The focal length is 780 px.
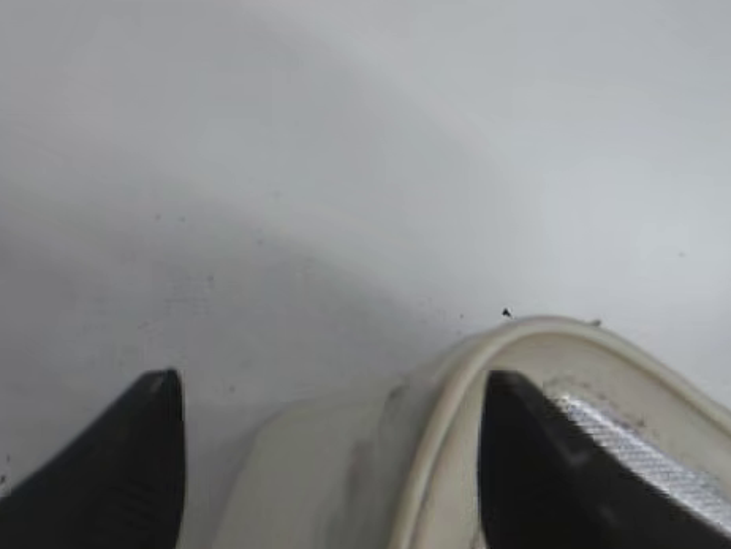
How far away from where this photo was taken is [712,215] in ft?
1.225

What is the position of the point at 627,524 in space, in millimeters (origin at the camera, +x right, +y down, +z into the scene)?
(26, 24, 81)

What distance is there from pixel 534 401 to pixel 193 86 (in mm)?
238

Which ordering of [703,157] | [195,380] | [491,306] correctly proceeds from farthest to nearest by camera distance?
[703,157] → [491,306] → [195,380]

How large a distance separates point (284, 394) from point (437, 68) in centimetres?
16.1

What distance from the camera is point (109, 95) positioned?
0.970 ft

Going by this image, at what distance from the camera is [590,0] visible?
384 millimetres

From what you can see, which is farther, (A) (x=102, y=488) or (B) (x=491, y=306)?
(B) (x=491, y=306)

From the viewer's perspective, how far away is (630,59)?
15.05 inches

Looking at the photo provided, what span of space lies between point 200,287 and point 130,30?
10.9cm

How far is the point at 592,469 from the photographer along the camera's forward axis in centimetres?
9.2

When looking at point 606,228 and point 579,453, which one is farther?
point 606,228

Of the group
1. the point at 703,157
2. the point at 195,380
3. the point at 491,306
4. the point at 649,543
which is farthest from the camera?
the point at 703,157

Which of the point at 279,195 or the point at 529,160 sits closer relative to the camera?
the point at 279,195

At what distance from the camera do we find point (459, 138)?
34.2cm

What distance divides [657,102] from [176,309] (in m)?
0.250

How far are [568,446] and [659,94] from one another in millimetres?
327

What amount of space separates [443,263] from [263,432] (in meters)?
0.101

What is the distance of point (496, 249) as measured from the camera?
33.4cm

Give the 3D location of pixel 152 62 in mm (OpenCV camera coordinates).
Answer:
(-86, -85, 305)

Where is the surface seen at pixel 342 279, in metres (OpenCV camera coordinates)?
(-0.009, 0.002, 0.309)

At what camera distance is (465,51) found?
13.94 inches

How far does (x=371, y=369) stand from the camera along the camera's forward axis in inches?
11.99
